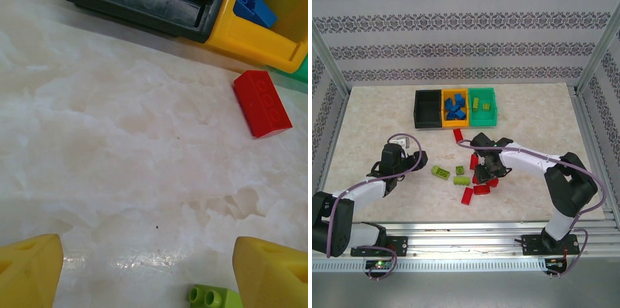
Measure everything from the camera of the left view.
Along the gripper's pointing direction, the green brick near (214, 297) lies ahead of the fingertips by 2 cm.
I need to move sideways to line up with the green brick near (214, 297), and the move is 4 cm to the right.
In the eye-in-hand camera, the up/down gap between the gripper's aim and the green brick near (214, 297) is 6 cm down.
